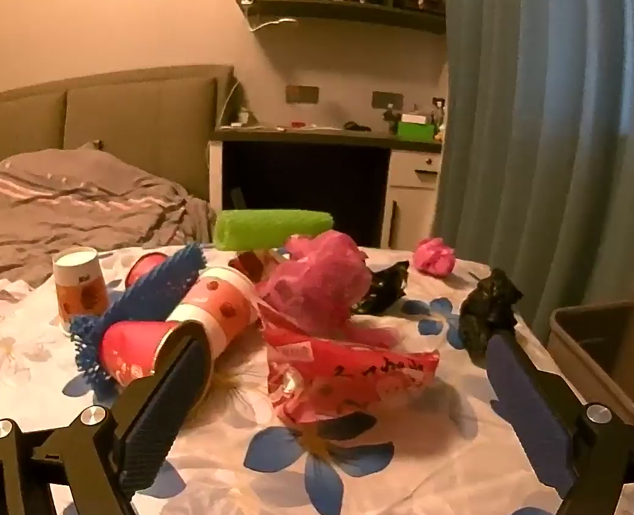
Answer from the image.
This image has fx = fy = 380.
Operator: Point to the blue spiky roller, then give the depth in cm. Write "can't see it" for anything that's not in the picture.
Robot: (151, 297), 29.9 cm
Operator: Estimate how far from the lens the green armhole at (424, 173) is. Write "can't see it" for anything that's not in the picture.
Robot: can't see it
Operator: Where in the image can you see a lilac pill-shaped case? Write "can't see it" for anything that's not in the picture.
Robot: can't see it
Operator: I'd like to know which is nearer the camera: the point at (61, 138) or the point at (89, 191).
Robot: the point at (89, 191)
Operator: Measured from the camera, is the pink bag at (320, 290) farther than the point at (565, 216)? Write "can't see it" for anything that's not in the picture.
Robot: no
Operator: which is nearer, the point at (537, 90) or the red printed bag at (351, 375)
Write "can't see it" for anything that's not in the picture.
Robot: the red printed bag at (351, 375)
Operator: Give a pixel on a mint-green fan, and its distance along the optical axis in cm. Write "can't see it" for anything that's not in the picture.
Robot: can't see it
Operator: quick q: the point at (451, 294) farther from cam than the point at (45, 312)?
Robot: yes
